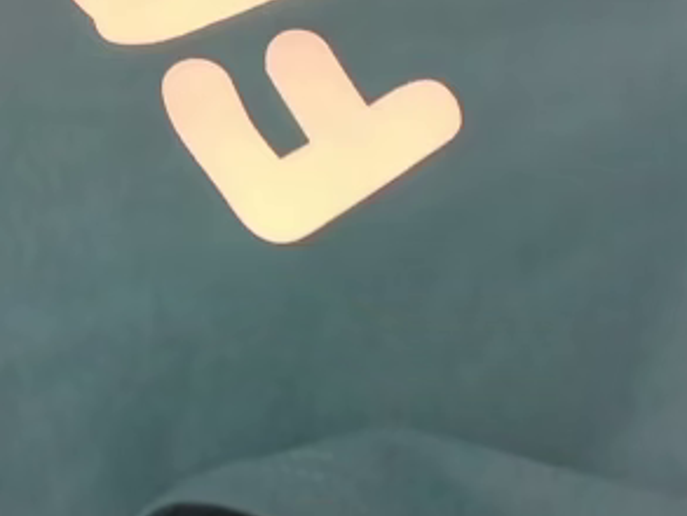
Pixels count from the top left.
How much farther away does the spot at [662, 294] sit than the spot at [22, 444]? Answer: about 4.7 cm
Please tell me the depth of the spot at [388, 456] as seen from the camera. Answer: about 21.5 cm
How far off is the spot at [38, 41] from whoever took this picture? Answer: about 21.7 cm
Please tell me the depth of the spot at [111, 336] as seen from the camera. Answer: about 21.1 cm
The spot at [132, 174] is how far from the camera? Answer: about 21.8 cm
So is the spot at [582, 195] further from the camera than 60 cm, would you say? Yes or no? Answer: no
